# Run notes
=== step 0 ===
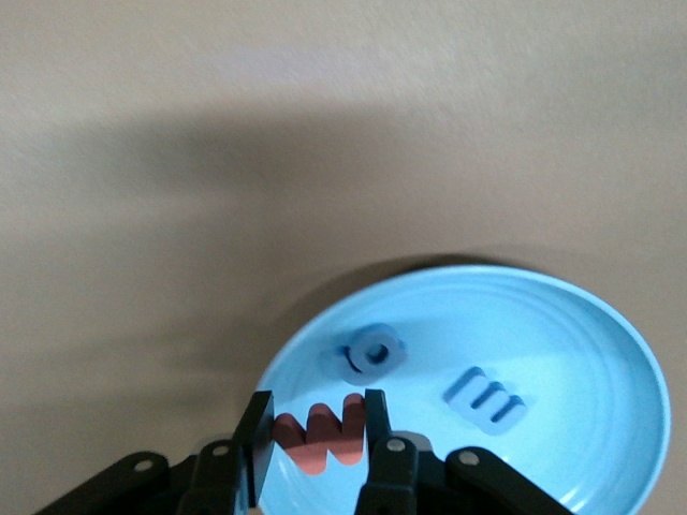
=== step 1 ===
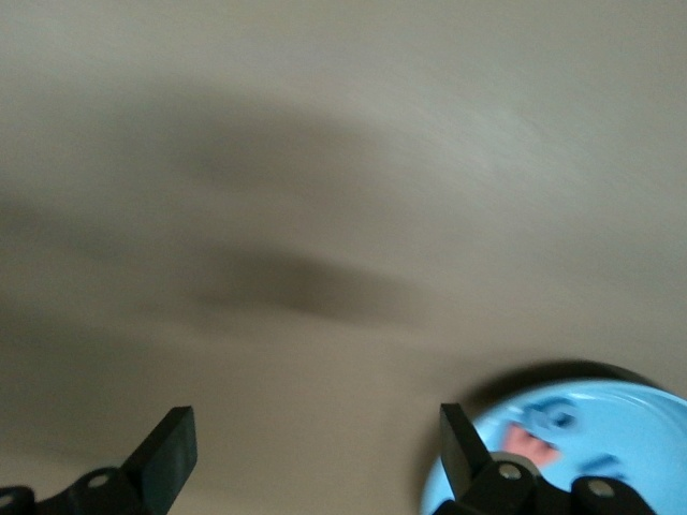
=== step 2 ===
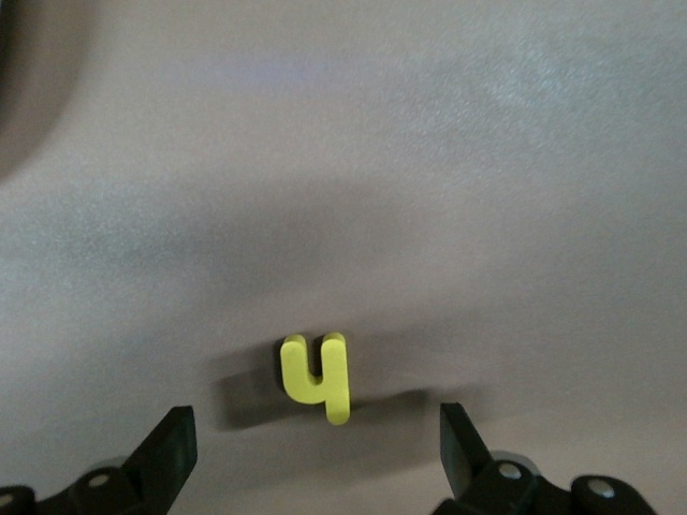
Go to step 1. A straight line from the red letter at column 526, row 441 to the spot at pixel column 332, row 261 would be 17.3 centimetres long.
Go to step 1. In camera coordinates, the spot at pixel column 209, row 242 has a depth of 24.9 centimetres.
